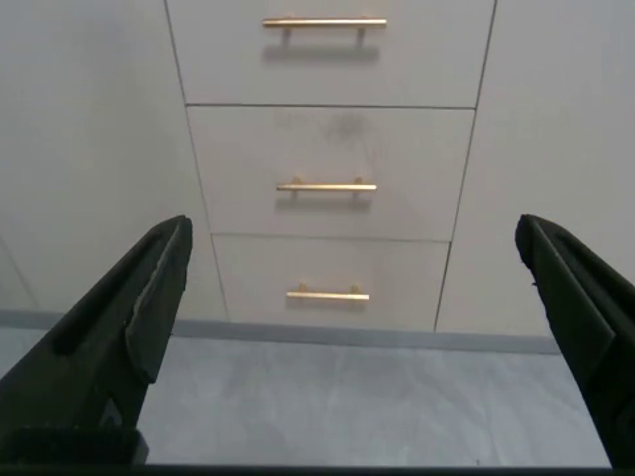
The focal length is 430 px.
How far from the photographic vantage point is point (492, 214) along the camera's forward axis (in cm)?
65.7

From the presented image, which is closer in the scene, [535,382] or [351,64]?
[351,64]

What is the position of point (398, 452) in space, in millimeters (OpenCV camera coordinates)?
(135, 357, 712)

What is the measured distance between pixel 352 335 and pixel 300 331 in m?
0.104

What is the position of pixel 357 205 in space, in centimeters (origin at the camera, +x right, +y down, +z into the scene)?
(6.1, -4.9, 65.7)

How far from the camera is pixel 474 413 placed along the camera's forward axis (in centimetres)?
74.7

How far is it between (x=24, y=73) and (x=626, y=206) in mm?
875

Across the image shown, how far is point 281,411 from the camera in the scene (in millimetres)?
770

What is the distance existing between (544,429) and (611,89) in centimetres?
54.9

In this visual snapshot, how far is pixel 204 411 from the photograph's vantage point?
77.8 cm

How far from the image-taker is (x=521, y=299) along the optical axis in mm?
772

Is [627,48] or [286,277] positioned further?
[286,277]

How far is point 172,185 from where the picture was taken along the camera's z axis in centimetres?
65.8

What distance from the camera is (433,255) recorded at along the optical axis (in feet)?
2.341

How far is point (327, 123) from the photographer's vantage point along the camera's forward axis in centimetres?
57.8

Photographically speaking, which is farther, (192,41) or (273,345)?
(273,345)

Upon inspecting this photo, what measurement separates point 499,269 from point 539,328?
0.204 metres

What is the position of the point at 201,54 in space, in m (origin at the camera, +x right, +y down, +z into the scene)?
(-0.143, -0.226, 0.533)

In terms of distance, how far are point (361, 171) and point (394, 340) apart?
0.393 metres

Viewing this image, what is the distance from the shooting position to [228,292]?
80.2 cm

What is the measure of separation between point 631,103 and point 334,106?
38.1 centimetres
